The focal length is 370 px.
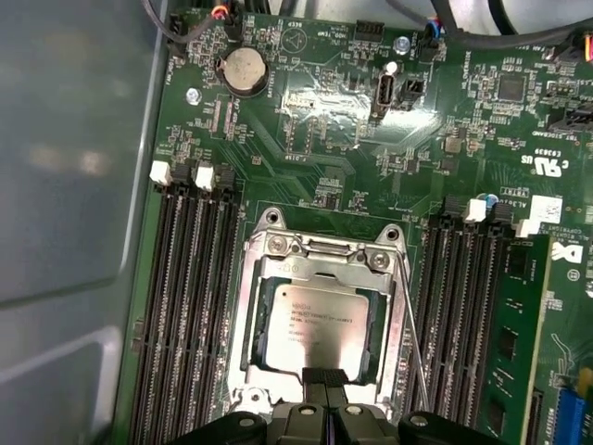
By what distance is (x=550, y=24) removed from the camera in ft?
0.585

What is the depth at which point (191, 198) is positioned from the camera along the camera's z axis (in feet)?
0.552

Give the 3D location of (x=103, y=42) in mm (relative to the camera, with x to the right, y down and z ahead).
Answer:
(-72, -69, 135)

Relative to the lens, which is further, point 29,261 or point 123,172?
point 123,172

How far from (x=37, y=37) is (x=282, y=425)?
0.131 metres

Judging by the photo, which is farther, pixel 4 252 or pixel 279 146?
pixel 279 146

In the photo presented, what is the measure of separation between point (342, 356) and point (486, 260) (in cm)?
7.7

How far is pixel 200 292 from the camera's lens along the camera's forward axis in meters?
0.172

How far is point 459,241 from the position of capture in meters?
0.163

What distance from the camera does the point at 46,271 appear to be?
123 mm

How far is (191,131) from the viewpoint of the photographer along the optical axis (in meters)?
0.176

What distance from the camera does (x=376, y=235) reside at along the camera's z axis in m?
0.169

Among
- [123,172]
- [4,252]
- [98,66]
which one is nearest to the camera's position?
[4,252]

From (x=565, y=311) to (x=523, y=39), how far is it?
0.122 meters

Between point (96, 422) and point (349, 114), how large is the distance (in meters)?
0.189

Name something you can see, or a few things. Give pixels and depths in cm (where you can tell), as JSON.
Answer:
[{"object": "thin wire locking lever", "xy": [414, 336]}, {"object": "cpu cover", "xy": [323, 266], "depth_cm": 16.4}]

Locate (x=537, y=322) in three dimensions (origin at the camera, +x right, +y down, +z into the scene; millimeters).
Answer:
(88, 35, 132)

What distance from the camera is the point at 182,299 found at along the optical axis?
173 millimetres
